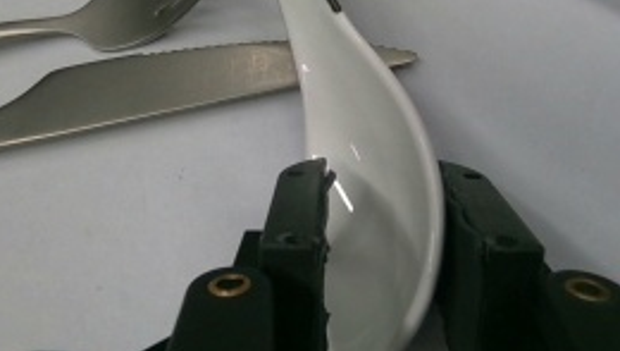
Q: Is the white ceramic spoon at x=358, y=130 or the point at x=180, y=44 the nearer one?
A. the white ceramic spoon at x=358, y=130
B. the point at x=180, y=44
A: A
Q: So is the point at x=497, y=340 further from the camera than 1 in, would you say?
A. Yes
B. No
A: A
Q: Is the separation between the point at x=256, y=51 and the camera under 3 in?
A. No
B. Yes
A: A
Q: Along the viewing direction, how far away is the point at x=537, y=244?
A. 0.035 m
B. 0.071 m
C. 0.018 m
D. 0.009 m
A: B
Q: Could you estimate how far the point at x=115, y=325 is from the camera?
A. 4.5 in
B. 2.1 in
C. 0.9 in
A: A
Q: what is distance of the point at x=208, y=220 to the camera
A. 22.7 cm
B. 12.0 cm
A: B
